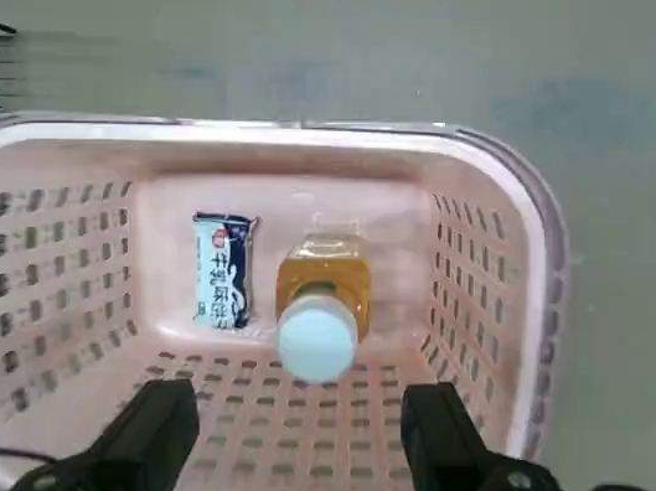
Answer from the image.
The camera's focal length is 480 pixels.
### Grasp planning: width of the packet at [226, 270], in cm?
4.0

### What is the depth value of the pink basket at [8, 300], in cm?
26.0

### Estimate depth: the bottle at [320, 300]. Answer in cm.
24.0

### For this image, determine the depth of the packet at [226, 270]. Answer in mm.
368

